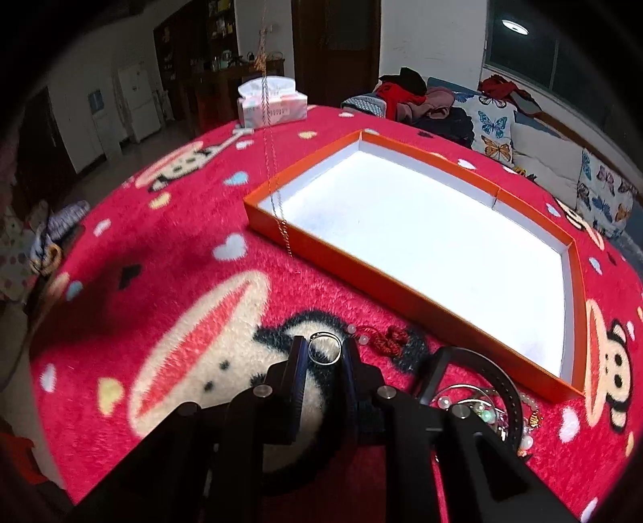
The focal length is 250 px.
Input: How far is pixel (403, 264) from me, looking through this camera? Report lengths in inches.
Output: around 7.2 in
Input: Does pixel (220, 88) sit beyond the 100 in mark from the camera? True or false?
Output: false
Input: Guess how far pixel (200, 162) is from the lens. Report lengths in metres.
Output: around 0.314 m
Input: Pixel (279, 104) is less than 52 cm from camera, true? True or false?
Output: true
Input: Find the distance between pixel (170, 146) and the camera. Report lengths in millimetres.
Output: around 2338 mm
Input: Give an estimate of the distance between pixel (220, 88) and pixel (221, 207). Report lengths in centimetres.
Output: around 212.1 cm
